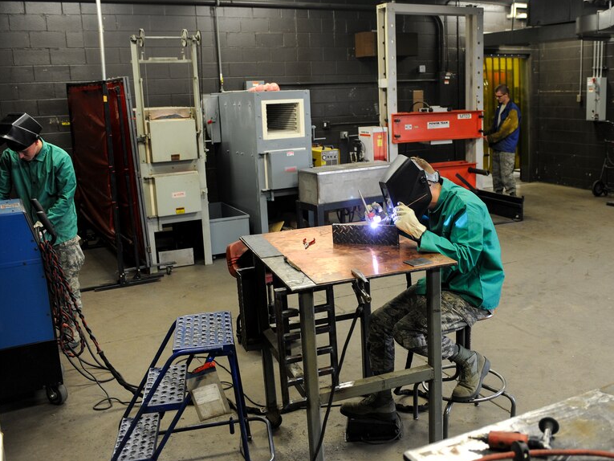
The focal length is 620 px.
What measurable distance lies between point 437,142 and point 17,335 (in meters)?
5.40

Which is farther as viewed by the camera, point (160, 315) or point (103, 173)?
point (103, 173)

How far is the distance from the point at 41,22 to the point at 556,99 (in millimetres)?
7410

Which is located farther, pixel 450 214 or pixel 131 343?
pixel 131 343

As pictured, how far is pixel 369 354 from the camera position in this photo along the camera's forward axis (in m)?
3.07

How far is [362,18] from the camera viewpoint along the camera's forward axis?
8.71 metres

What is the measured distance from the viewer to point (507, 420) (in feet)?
5.44

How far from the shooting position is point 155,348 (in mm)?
4268

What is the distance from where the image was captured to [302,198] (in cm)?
628

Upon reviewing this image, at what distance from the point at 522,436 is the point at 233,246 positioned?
2.62 metres

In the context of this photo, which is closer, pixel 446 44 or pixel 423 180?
pixel 423 180

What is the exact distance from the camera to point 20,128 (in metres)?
4.02

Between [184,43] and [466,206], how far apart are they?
3875mm

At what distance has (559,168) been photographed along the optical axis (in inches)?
387

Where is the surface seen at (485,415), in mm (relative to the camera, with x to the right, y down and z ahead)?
(927, 962, 3199)

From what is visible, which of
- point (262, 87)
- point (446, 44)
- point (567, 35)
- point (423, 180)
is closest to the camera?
point (423, 180)

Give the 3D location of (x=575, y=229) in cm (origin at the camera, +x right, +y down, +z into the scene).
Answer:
(304, -1, 697)

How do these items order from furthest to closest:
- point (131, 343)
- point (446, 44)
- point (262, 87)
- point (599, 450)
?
point (446, 44), point (262, 87), point (131, 343), point (599, 450)

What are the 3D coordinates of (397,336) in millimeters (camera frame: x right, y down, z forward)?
(424, 493, 2880)

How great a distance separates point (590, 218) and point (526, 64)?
3.75m

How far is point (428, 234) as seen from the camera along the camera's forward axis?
2715 mm

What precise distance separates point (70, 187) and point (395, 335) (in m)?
2.61

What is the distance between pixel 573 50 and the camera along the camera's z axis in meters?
9.24
